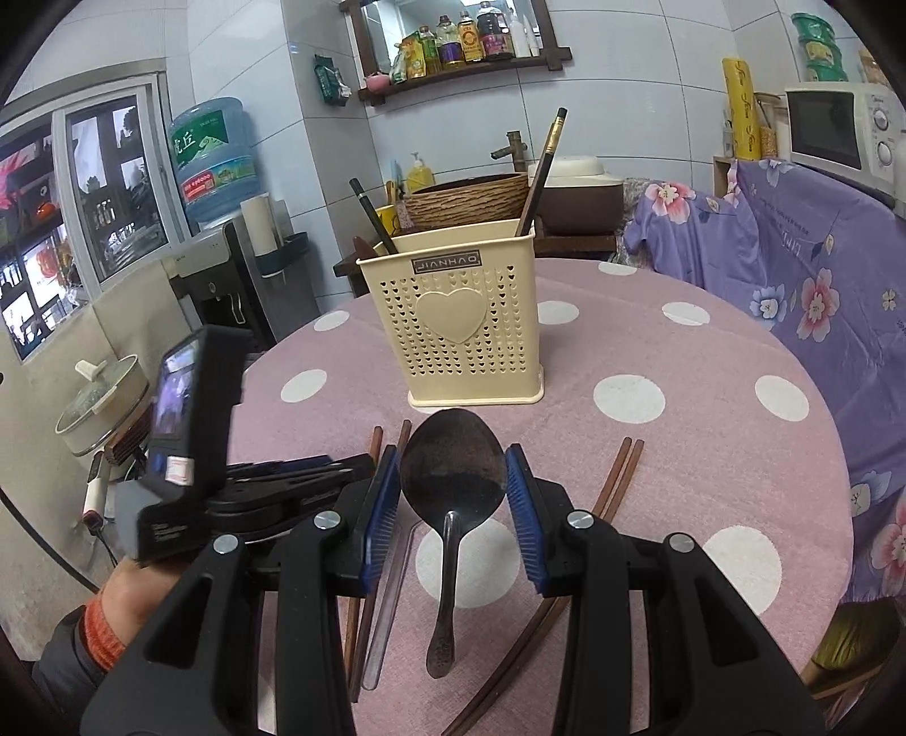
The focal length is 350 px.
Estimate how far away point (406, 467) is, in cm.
10.9
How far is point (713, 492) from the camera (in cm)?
18.7
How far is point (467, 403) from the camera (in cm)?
32.8
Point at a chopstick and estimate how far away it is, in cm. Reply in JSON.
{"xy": [548, 612], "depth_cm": 15.7}
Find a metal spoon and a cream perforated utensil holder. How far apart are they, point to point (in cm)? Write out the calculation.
Metal spoon: at (454, 466), depth ~ 10.9 cm
Cream perforated utensil holder: at (457, 307), depth ~ 26.9 cm
Gap in the image plane ~ 7.8 cm
Depth gap = 26.9 - 10.9 = 16.0 cm
Distance = sqrt(gap in the image plane**2 + depth gap**2) = sqrt(7.8**2 + 16.0**2) = 17.8 cm
